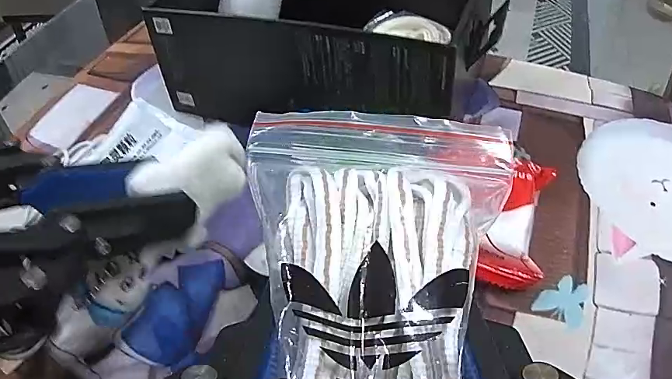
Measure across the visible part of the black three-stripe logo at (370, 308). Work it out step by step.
True size ≈ 3.8 cm
Edge pixels: (302, 323), (469, 287)
Size in pixels = √((469 − 302)² + (323 − 287)²) = 171 px
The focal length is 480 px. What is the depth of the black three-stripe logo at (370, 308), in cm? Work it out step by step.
Distance from the camera = focal length × true size ÷ size in pixels = 480 × 3.8 ÷ 171 = 10.7 cm
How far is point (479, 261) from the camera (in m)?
0.18
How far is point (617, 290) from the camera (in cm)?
18.7
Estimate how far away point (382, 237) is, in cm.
11.4
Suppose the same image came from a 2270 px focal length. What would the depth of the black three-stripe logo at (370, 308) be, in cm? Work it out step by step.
Distance from the camera = focal length × true size ÷ size in pixels = 2270 × 3.8 ÷ 171 = 50.4 cm
